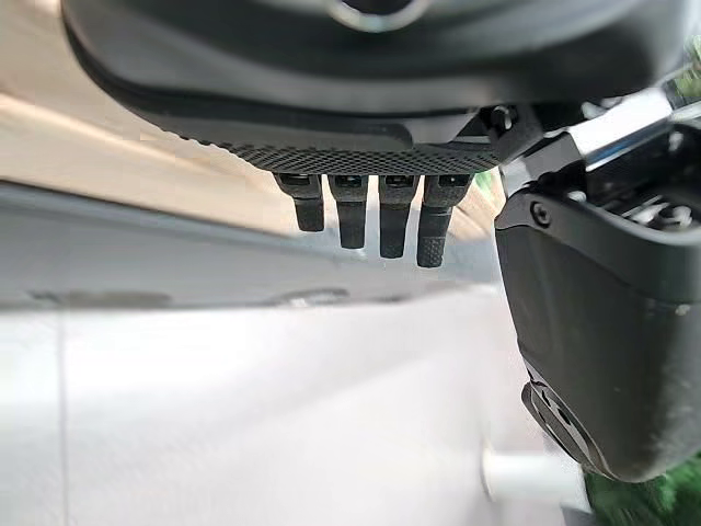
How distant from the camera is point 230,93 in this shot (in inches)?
2.04

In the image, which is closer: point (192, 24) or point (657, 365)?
point (192, 24)

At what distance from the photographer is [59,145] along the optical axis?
0.154 metres

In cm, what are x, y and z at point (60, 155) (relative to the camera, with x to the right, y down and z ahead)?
(-14.9, -5.8, 16.0)

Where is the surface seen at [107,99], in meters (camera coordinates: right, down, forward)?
(-0.113, -0.076, 0.143)

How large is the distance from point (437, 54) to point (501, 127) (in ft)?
0.081

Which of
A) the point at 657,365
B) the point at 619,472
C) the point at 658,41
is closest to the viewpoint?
the point at 658,41

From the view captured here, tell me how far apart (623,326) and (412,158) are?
0.182ft

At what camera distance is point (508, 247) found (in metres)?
0.082

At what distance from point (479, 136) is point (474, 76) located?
0.077ft

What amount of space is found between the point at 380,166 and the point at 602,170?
4.7cm

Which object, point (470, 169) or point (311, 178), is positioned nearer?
point (470, 169)

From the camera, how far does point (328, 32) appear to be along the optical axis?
43 millimetres

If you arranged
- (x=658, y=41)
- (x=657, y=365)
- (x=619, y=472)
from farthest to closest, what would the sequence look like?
(x=619, y=472), (x=657, y=365), (x=658, y=41)

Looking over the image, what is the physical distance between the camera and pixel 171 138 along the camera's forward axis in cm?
17.0

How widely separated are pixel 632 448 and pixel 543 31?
8.9 cm

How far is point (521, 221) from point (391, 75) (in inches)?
1.71

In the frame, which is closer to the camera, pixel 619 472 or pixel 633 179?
pixel 633 179

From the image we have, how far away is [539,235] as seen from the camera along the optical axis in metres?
0.071

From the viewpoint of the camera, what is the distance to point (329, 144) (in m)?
0.063

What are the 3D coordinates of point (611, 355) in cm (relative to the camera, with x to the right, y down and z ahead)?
(5.0, 1.7, 6.9)

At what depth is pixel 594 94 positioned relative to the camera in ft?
0.160

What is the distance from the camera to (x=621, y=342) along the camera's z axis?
6.6cm
